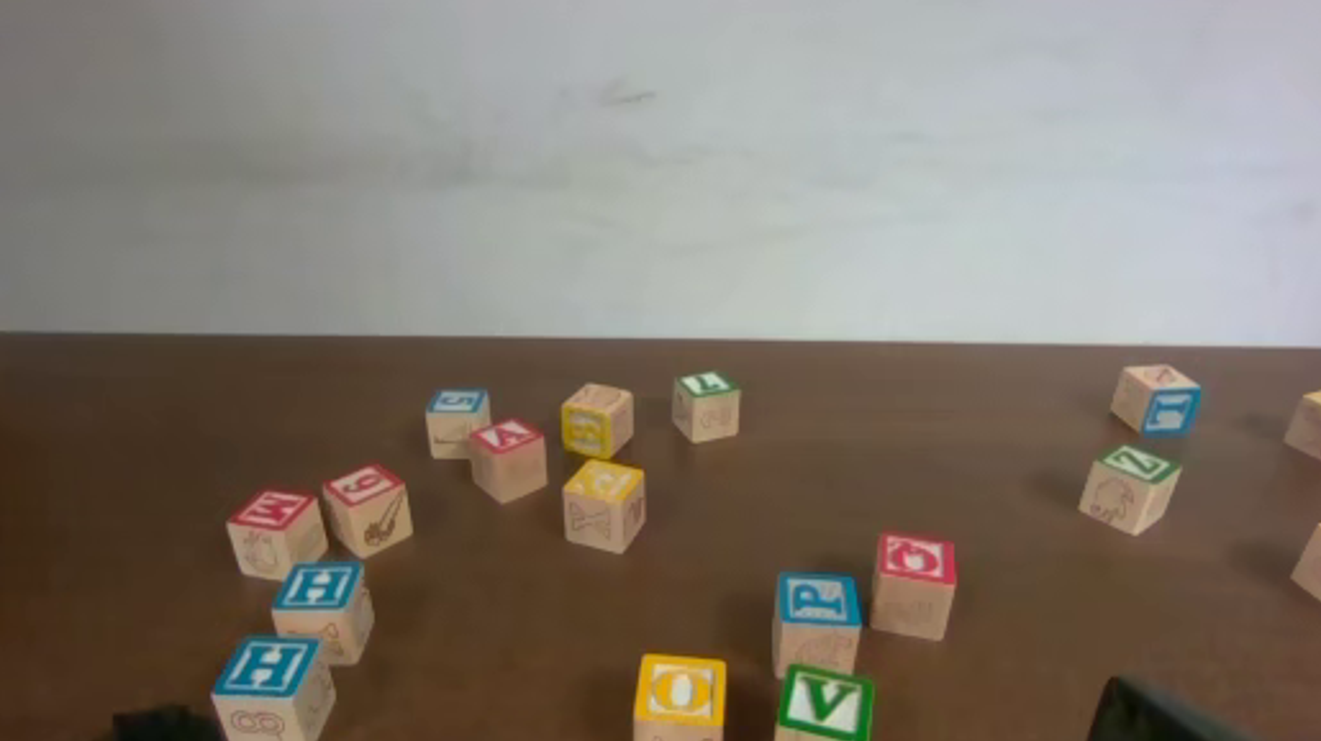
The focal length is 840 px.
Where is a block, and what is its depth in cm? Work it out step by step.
Pixel: (681, 683)
Edges: (634, 716), (721, 721)
Size in the image = sqrt((721 - 634)^2 + (721 - 716)^2) = 87 px
Actual size ≈ 2.9 cm
Depth = focal length * actual size / size in the image = 840 * 2.9 / 87 = 28.0 cm
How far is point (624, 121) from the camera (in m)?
0.551
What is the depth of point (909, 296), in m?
0.600
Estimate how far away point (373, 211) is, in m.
0.594
